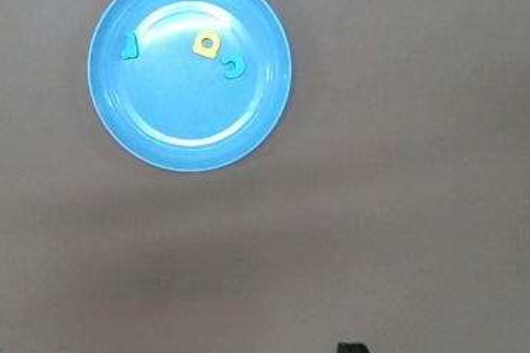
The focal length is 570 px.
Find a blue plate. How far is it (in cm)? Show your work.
Pixel: (191, 65)
Endpoints: (88, 68), (290, 68)
Apparent size = 290 - 88 = 202 px
Physical size ~ 19.7 cm
Depth = focal length * physical size / apparent size = 570 * 19.7 / 202 = 55.6 cm
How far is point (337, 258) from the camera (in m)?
0.61
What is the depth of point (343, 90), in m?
0.58
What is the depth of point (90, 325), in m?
0.61
